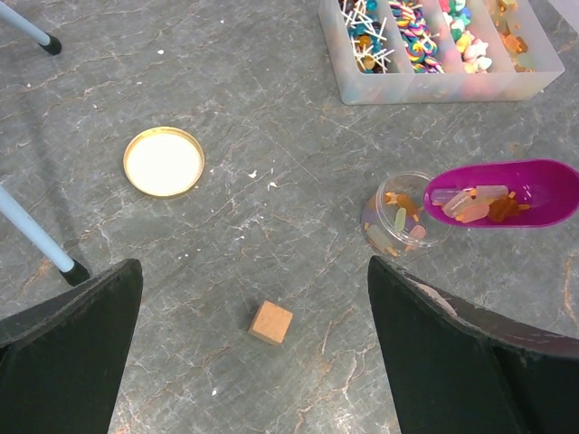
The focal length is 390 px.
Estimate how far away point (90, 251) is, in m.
0.39
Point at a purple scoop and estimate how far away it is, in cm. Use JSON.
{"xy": [552, 187], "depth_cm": 32.8}
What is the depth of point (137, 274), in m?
0.14
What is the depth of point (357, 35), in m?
0.51
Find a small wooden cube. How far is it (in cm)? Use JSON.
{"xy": [272, 320], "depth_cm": 35.7}
